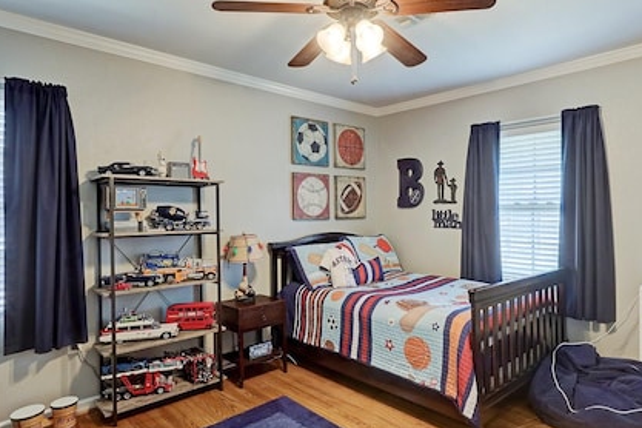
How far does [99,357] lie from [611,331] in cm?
379

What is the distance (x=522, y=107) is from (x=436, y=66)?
89cm

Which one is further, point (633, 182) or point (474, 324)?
point (633, 182)

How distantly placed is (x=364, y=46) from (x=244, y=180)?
201 cm

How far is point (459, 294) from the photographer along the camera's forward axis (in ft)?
10.4

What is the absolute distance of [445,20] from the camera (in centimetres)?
257

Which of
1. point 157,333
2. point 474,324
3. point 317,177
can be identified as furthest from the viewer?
point 317,177

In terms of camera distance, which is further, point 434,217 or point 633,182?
point 434,217

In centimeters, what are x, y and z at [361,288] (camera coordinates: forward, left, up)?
(351, -35, -64)

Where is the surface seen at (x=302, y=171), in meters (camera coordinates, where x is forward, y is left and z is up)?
(4.18, 0.17, 0.42)

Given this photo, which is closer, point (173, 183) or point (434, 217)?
point (173, 183)

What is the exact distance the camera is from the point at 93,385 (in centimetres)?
296

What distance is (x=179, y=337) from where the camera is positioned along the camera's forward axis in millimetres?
2978

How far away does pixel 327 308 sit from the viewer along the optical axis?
10.8 ft

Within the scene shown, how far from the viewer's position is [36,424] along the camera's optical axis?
2.51 m

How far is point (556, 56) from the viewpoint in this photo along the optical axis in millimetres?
3142

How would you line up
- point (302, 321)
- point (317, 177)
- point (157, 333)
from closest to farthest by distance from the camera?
point (157, 333), point (302, 321), point (317, 177)

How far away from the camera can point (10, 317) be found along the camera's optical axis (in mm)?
2537

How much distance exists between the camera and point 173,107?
10.8 feet

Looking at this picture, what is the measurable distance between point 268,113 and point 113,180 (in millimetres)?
1645

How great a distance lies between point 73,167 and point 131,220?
0.52 meters

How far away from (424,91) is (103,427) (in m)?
3.83

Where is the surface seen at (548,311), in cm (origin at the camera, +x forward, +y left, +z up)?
(303, -173, -74)
